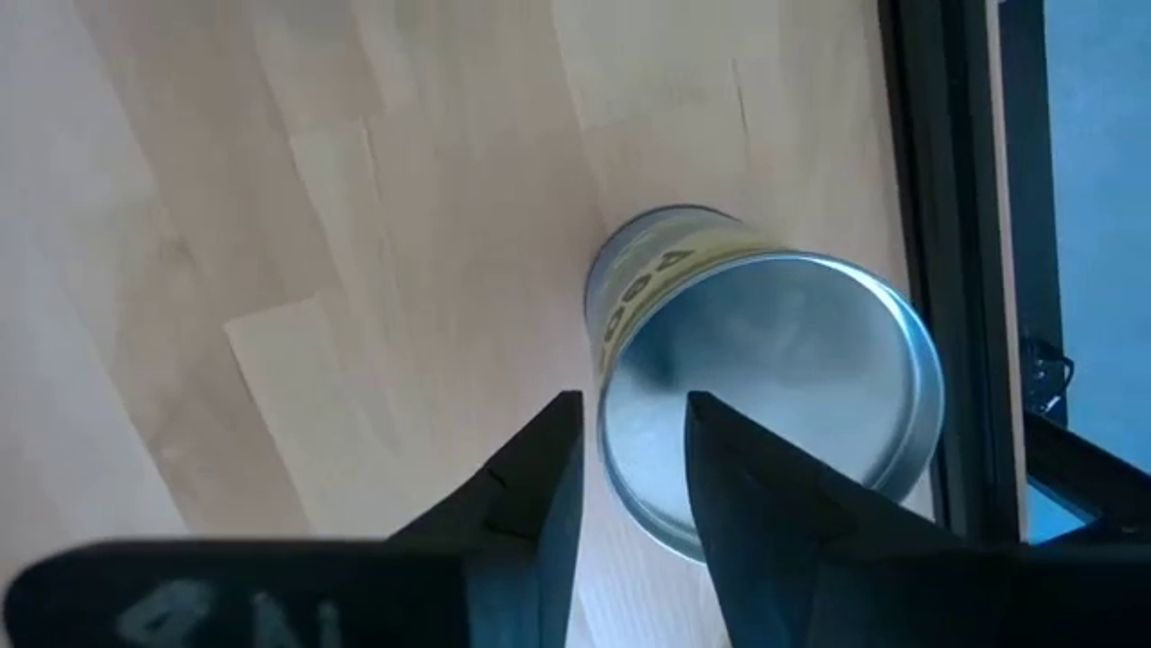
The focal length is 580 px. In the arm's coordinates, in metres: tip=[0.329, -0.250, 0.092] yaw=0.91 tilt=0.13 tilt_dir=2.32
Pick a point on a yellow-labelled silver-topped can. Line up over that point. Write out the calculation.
Yellow-labelled silver-topped can: at (774, 386)
Going straight down, the gripper lands at: (624, 408)
Gap right in the image: about 0.032 m
Gap up in the image: about 0.003 m
Image right, in the arm's axes = (cos(yaw), sin(yaw)) = (cos(0.91), sin(0.91)) = (0.614, 0.790)
Image up, in the arm's axes = (-sin(yaw), cos(yaw)) = (-0.790, 0.614)
Move = gap right * image right + gap up * image up = 0.032 * (0.614, 0.790) + 0.003 * (-0.790, 0.614) = (0.017, 0.027) m
Goal = tip + move = (0.329, -0.250) + (0.017, 0.027) = (0.346, -0.223) m
Length of the move = sqrt(0.017^2 + 0.027^2) = 0.032 m
Lined up before moving (within 0.02 m)? 0.032 >= 0.02, so no
